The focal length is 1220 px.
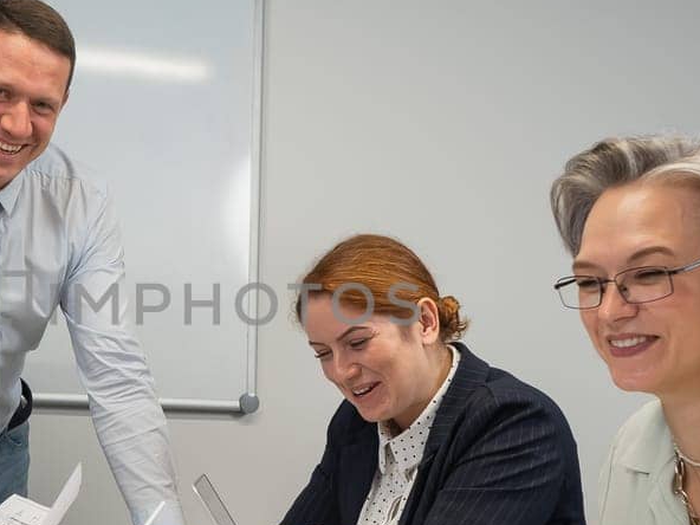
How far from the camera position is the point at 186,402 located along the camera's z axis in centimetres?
316

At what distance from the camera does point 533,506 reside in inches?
75.7

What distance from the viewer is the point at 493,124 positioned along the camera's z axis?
12.2 ft

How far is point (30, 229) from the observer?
250 centimetres

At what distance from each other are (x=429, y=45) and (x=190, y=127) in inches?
31.3

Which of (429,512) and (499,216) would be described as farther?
(499,216)

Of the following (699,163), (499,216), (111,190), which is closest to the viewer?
(699,163)

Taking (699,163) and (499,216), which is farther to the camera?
(499,216)

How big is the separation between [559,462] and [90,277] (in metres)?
1.08

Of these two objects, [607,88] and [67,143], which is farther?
[607,88]

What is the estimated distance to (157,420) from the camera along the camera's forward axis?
97.5 inches

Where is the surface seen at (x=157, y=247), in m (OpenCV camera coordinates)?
(-0.50, -0.04, 3.17)

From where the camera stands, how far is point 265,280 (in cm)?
329

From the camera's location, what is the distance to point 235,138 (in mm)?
3289

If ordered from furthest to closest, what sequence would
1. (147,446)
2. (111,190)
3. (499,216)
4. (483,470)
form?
(499,216) > (111,190) > (147,446) > (483,470)

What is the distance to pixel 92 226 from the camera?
8.43 feet

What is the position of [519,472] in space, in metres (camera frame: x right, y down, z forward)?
(0.25, 0.32, 1.93)

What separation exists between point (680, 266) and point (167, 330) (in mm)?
1975

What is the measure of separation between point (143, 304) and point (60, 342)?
25 centimetres

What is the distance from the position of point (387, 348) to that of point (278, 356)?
1.18m

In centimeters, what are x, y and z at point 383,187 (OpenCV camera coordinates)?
(9, -21, 350)

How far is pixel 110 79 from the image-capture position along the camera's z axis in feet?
10.3

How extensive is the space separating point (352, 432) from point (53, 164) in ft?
2.94
